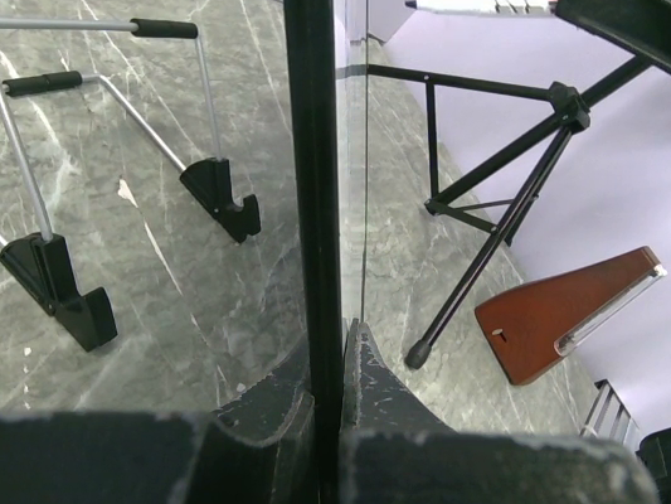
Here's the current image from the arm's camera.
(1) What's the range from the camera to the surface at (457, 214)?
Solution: The depth is 64.5 cm.
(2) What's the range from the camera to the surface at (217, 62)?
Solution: The depth is 52.3 cm.
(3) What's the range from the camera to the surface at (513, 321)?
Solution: The depth is 57.1 cm.
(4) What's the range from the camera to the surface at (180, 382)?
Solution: The depth is 31.0 cm.
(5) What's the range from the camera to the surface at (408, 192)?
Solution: The depth is 65.8 cm.
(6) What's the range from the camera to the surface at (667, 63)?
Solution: The depth is 23.3 cm.
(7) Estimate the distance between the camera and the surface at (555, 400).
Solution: I'd say 63.0 cm.
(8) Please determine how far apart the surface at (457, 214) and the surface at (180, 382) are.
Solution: Around 44.3 cm.
